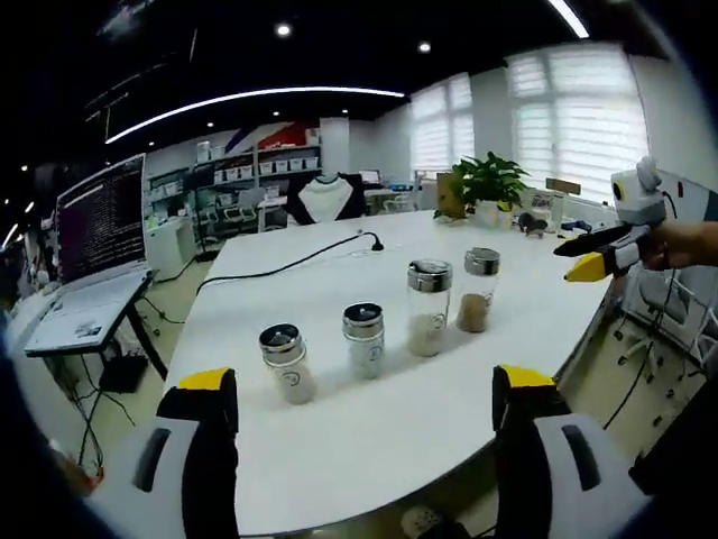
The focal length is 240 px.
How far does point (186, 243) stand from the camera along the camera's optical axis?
9.740ft

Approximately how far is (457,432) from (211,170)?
13.206ft

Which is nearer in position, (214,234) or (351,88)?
(351,88)

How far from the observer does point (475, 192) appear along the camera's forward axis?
986mm

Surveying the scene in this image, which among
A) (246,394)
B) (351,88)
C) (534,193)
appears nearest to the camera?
(246,394)

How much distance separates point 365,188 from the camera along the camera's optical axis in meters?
3.420

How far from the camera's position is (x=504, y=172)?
35.65 inches

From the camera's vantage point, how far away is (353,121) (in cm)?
481.8

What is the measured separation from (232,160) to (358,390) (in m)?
5.305

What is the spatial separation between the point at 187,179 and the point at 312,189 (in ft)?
9.374

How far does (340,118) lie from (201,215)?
11.899 ft

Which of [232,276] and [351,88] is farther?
[351,88]

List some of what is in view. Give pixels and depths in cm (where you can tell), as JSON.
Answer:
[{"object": "white table", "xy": [336, 450], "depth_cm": 17.3}, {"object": "laptop", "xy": [102, 225]}, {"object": "black cable", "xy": [284, 267]}, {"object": "brown-filled bottle", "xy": [478, 288], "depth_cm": 30.9}, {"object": "potted plant", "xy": [488, 180], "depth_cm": 91.3}, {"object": "short bottle", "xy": [284, 363], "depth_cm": 20.3}]

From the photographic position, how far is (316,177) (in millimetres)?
1342

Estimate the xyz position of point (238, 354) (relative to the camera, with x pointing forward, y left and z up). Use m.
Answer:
(0.302, 0.194, -0.131)

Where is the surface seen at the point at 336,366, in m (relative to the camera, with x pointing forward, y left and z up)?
(0.286, 0.040, -0.129)

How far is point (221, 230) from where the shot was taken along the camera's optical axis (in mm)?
3900

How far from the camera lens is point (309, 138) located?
14.661 ft
